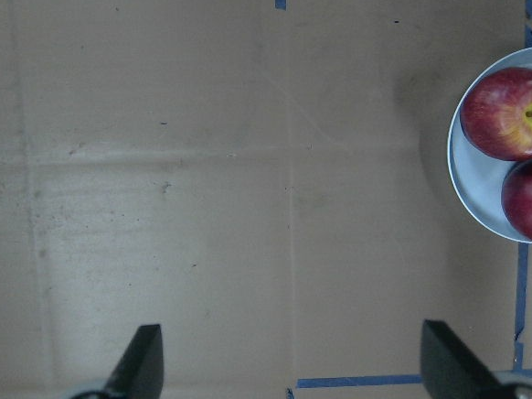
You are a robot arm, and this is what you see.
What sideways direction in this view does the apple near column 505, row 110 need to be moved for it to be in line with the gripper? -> left
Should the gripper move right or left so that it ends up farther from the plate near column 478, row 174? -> left
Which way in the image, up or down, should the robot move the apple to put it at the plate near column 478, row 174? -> down
